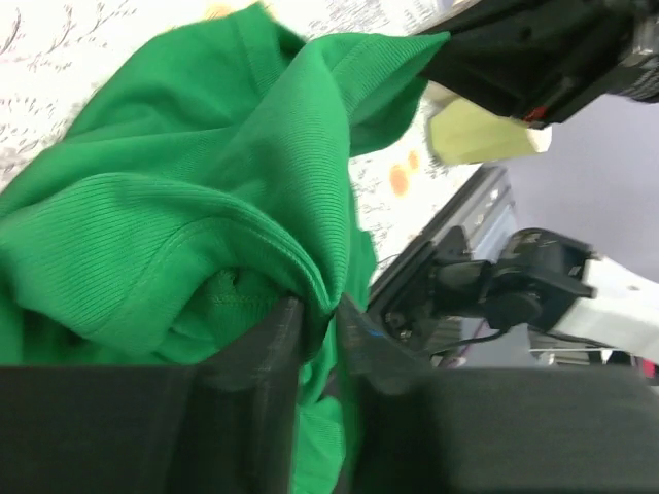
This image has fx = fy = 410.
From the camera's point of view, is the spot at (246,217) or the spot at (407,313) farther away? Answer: the spot at (407,313)
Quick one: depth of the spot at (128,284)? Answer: 14.6 cm
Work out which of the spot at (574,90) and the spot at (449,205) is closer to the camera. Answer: the spot at (574,90)
